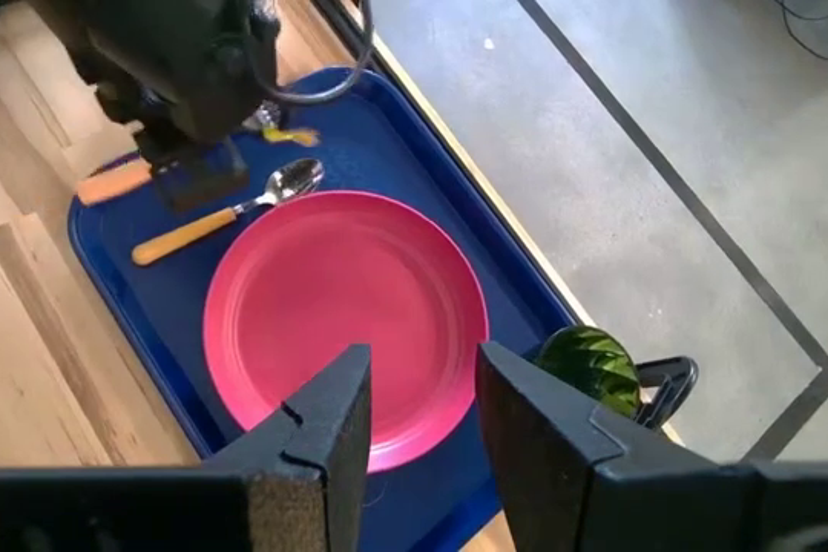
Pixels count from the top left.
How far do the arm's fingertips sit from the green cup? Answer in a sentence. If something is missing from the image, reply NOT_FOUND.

The Euclidean distance from the gripper fingertips to the green cup is 33.2 centimetres.

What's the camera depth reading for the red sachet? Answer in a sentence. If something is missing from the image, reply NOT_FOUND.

NOT_FOUND

